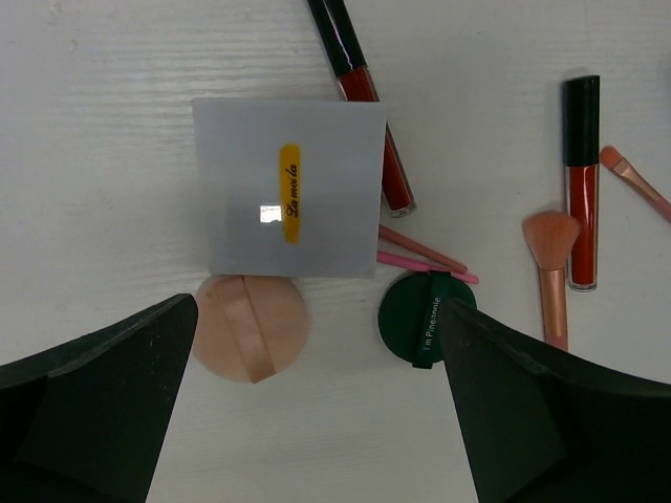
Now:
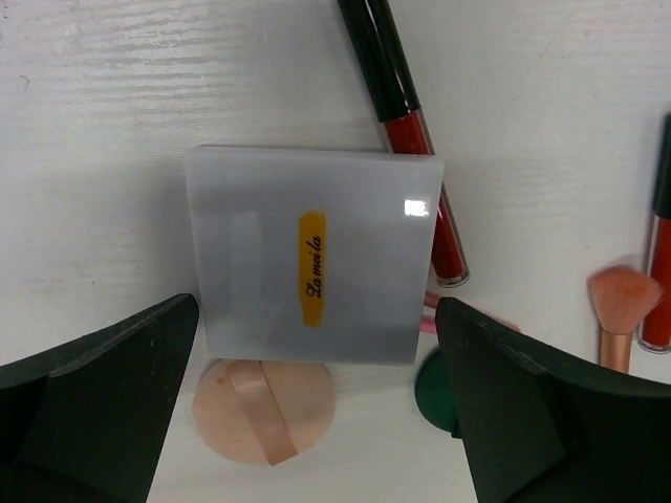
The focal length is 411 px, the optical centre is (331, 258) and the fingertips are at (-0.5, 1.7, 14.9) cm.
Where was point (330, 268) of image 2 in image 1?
[304, 192]
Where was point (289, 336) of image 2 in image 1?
[273, 251]
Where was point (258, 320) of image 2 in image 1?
[247, 237]
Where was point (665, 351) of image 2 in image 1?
[590, 289]
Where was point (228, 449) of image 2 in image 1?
[215, 364]
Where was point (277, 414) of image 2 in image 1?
[257, 330]
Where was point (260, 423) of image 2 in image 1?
[243, 339]
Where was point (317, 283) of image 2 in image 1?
[294, 204]
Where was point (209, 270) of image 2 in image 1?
[209, 195]
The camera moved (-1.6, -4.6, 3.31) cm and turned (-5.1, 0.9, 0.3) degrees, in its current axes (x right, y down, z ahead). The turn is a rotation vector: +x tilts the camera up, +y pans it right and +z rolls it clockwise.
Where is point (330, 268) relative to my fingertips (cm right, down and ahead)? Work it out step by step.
Same point in image 1: (304, 192)
Lens distortion: small
Corrected for the turn = (304, 192) rotated by (5.1, -0.9, -0.3) degrees = (296, 154)
Shift in y = 154 − 268 = -114 px
Pixels from centre = 154 − 258 = -104 px
Depth = (focal length × move down − pixels from centre × move ahead) / shift = (411 × (-4.6) − (-104) × 3.31) / (-114) = (-1890.6 − (-344.24)) / (-114) = -1546.36 / (-114) = 13.6 cm
Right of the camera = (x − centre x) × depth / focal length = (330 − 331) × 13.6 / 411 = 0.0 cm
Down from the camera = (y − centre y) × depth / focal length = (268 − 258) × 13.6 / 411 = 0.3 cm
From the fingertips = (right, down, depth) − fingertips = (0.0, 0.3, 13.6) − (-0.5, 1.7, 14.9) = (0.5, -1.4, -1.3) cm
Between the fingers? no
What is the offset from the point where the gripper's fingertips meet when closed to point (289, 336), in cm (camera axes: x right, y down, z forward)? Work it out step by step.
Same point in image 1: (273, 251)
Lens distortion: small
Corrected for the turn = (273, 251) rotated by (5.1, -0.9, -0.3) degrees = (266, 215)
Shift in y = 215 − 336 = -121 px
Pixels from centre = 215 − 258 = -43 px
Depth = (focal length × move down − pixels from centre × move ahead) / shift = (411 × (-4.6) − (-43) × 3.31) / (-121) = (-1890.6 − (-142.33)) / (-121) = -1748.27 / (-121) = 14.4 cm
Right of the camera = (x − centre x) × depth / focal length = (289 − 331) × 14.4 / 411 = -1.5 cm
Down from the camera = (y − centre y) × depth / focal length = (336 − 258) × 14.4 / 411 = 2.7 cm
From the fingertips = (right, down, depth) − fingertips = (-1.5, 2.7, 14.4) − (-0.5, 1.7, 14.9) = (-1.0, 1.0, -0.5) cm
Between the fingers? yes
